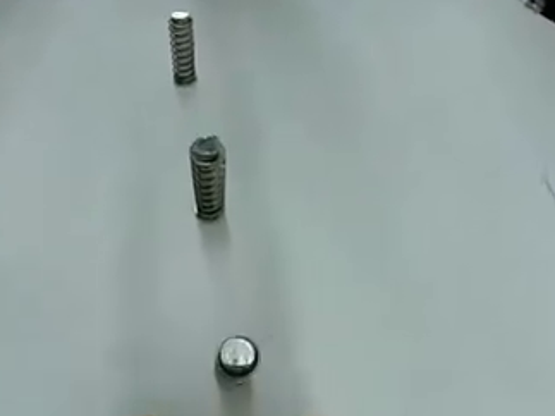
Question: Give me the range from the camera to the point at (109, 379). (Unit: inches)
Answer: 5.7 in

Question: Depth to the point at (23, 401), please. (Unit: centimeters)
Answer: 12.9 cm

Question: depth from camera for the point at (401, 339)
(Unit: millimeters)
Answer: 179 mm

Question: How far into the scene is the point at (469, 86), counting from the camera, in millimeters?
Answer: 317 mm

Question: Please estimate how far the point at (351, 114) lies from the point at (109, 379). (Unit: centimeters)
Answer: 23.0 cm

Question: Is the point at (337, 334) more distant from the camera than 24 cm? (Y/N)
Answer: N

